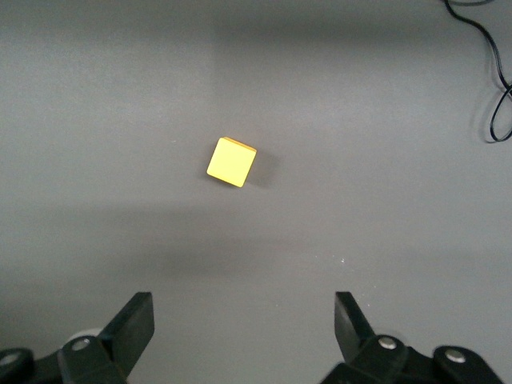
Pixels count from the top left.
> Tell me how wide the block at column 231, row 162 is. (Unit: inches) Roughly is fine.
Something like 2 inches.
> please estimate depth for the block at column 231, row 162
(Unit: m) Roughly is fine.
Maybe 0.40 meters.
